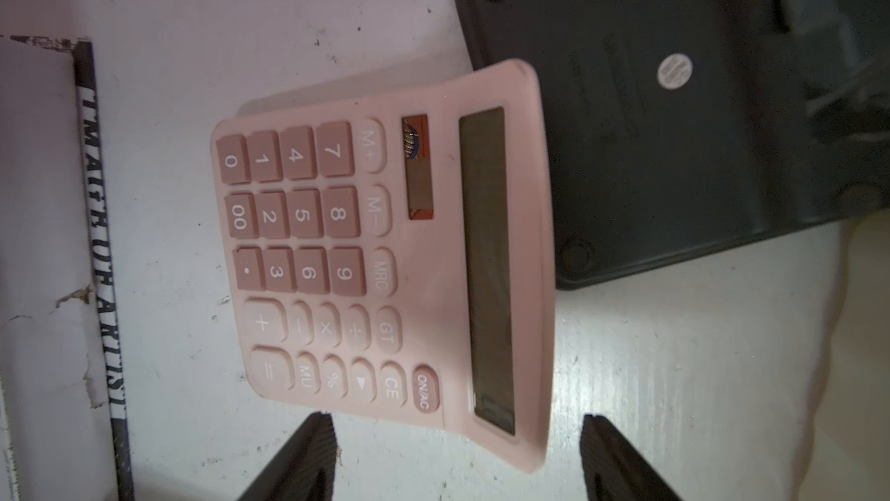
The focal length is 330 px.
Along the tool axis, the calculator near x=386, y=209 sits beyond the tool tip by 4 centimeters.
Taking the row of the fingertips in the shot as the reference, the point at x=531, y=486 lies below it.
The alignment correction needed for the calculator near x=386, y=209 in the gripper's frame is 3 centimeters left and 5 centimeters up.
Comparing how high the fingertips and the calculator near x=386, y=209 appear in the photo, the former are lower.
